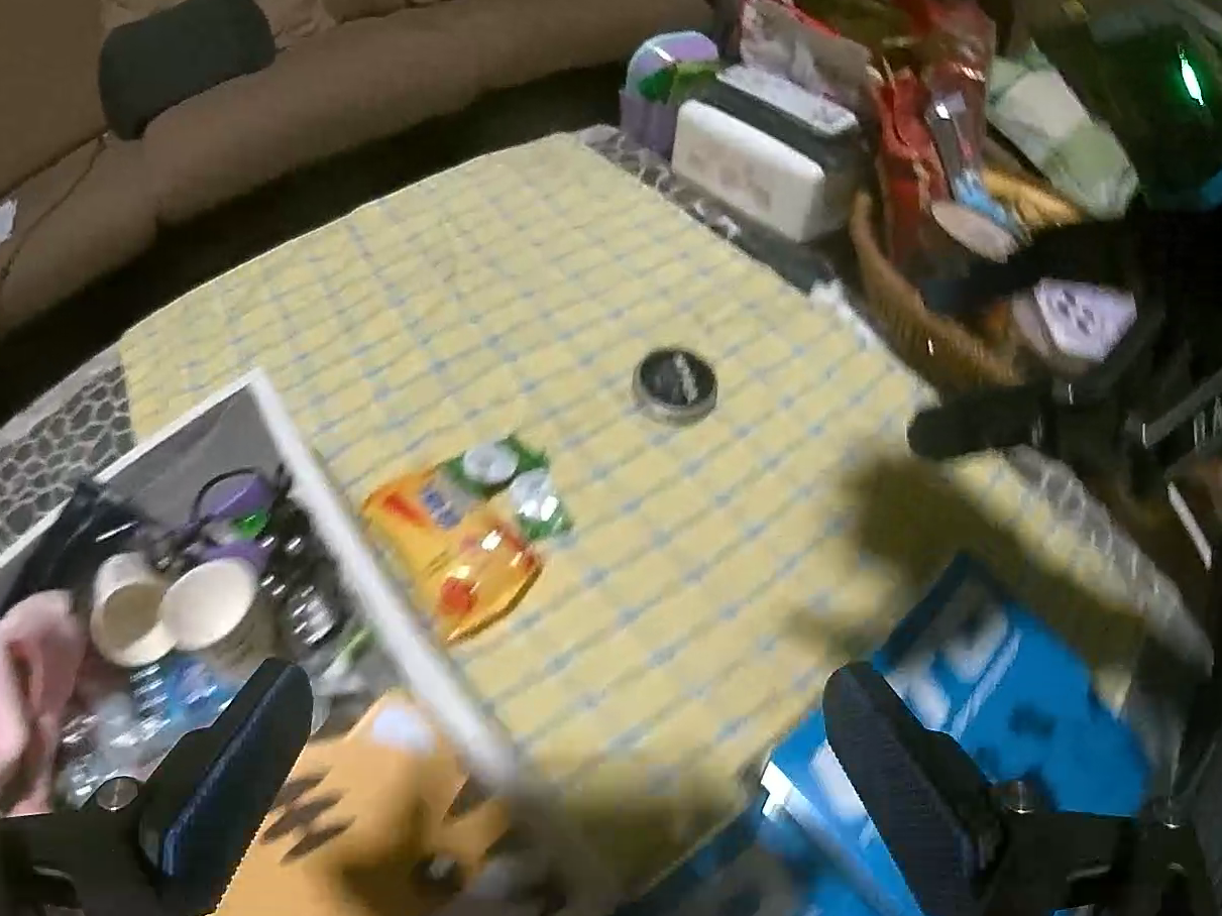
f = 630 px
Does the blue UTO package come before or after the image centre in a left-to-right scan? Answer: after
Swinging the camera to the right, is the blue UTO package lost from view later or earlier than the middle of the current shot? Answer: later
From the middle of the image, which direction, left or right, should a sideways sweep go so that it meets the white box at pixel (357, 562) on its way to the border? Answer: left
